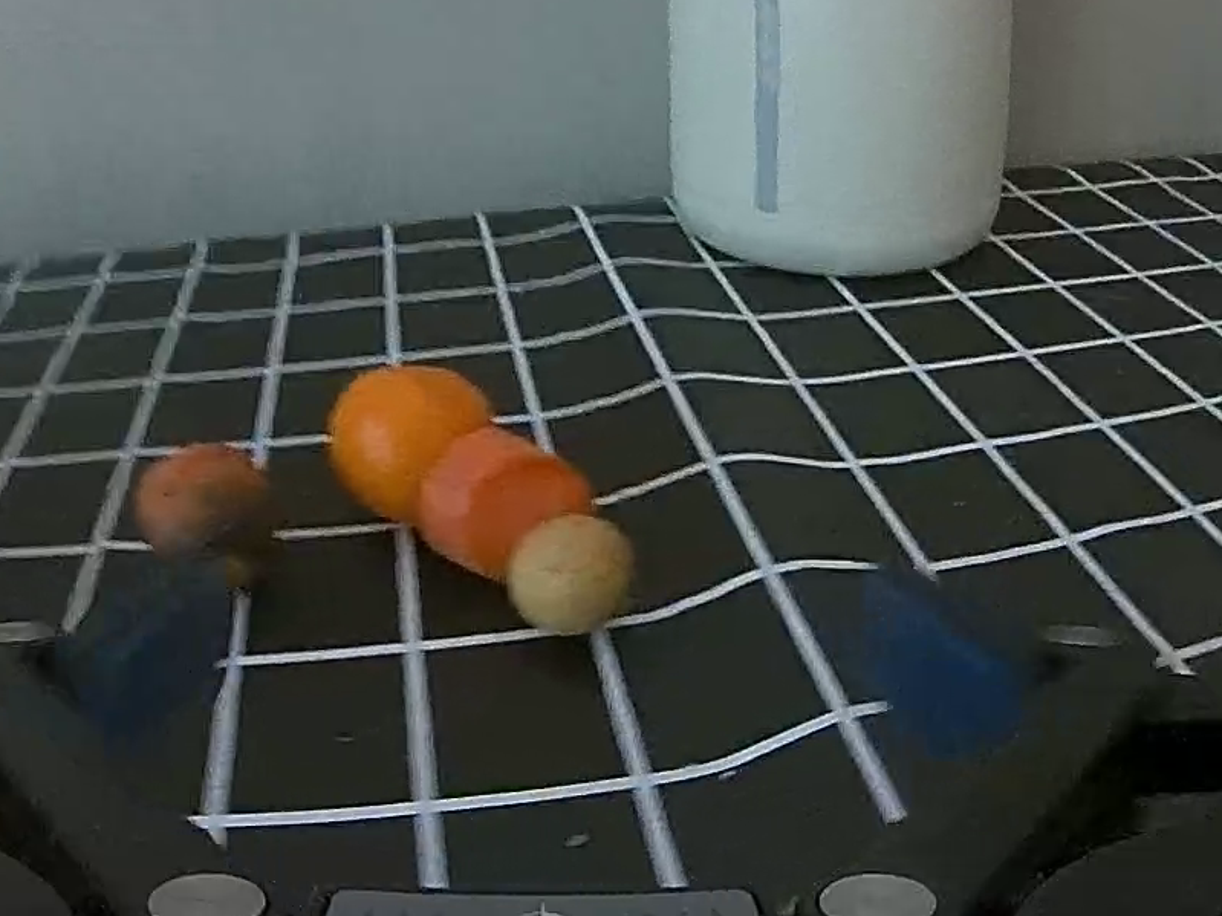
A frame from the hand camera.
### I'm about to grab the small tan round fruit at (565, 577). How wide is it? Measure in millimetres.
~24 mm.

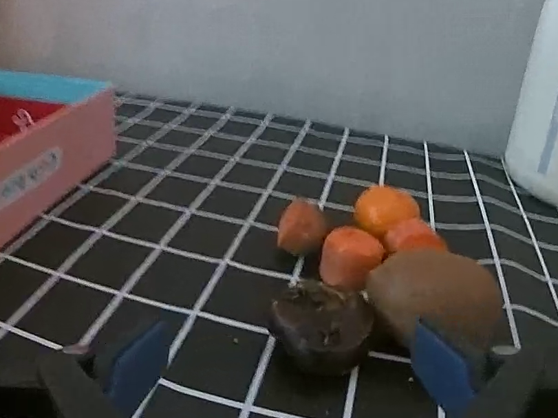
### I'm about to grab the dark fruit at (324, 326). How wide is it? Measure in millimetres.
~41 mm.

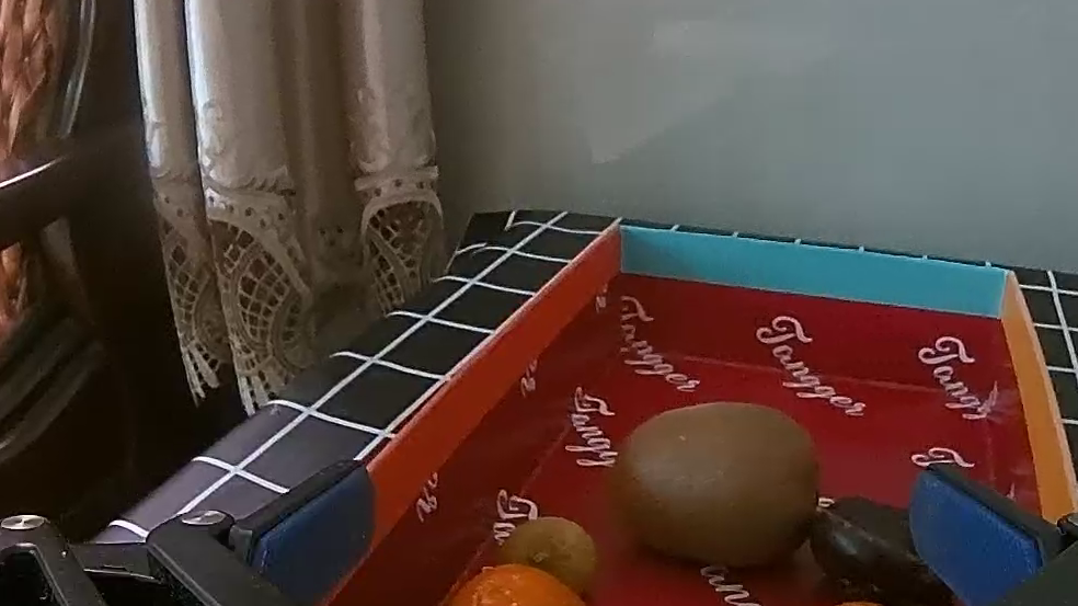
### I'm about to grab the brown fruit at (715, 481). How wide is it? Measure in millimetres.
~57 mm.

